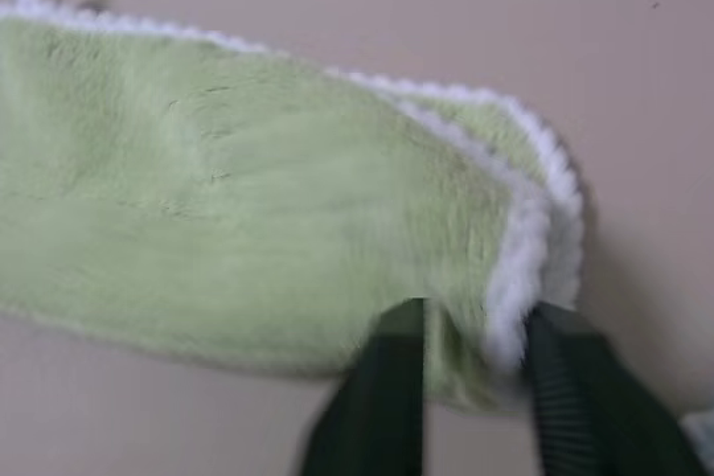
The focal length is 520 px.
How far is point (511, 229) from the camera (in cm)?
10.0
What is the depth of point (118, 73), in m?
0.152
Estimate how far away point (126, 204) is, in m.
0.140
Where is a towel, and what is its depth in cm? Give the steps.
Location: (218, 197)
Endpoints: (226, 365), (312, 64)
Size in the image = sqrt((312 - 226)**2 + (365 - 64)**2) = 313 px
True size ~ 8.1 cm
Distance from the camera = focal length * true size / size in the image = 520 * 8.1 / 313 = 13.5 cm
